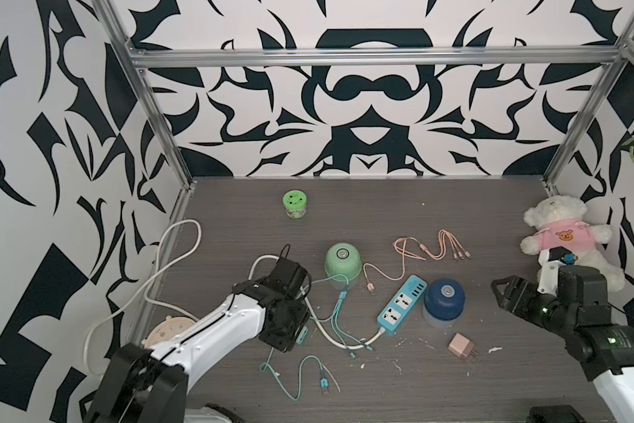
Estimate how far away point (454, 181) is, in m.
1.23
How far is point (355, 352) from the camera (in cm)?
87.1
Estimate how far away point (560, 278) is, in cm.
60.2
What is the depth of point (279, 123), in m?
1.11
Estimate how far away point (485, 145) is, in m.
1.18
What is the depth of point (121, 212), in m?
0.94
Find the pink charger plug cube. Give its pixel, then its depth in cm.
(461, 345), 86.5 cm
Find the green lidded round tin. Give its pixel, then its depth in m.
(295, 202), 1.099 m
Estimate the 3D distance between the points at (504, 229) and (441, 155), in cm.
29.5
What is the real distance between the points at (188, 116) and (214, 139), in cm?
9.4
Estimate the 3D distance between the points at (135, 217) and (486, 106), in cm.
99.3
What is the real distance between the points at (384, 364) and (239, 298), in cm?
41.0
